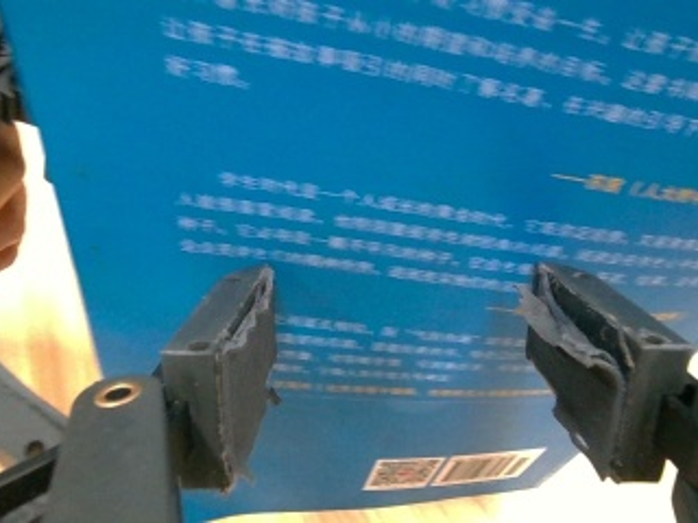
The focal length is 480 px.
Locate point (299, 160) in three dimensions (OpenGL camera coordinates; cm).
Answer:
(-0.9, 1.9, -9.0)

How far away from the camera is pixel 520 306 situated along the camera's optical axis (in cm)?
11.2

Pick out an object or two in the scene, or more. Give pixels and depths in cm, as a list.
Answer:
- blue back cover [426, 219]: 10.1 cm

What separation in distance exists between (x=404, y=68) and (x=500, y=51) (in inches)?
0.64

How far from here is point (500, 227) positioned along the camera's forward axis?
0.341 ft

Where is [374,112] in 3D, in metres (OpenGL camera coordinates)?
(0.005, 0.027, -0.085)

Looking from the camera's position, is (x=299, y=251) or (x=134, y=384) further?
(x=299, y=251)

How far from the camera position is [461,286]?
11.5cm

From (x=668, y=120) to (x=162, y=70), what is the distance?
0.093 metres

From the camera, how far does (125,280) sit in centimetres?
10.7

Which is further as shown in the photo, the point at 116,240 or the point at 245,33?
the point at 116,240

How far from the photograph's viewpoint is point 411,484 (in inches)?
7.39

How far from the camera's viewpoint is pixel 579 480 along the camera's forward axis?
0.217 metres

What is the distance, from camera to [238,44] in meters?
0.076

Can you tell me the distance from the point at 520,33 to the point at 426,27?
0.016 m

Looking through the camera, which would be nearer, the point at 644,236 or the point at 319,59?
the point at 319,59

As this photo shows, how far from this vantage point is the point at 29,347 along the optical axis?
221 millimetres

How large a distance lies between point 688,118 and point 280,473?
159 millimetres
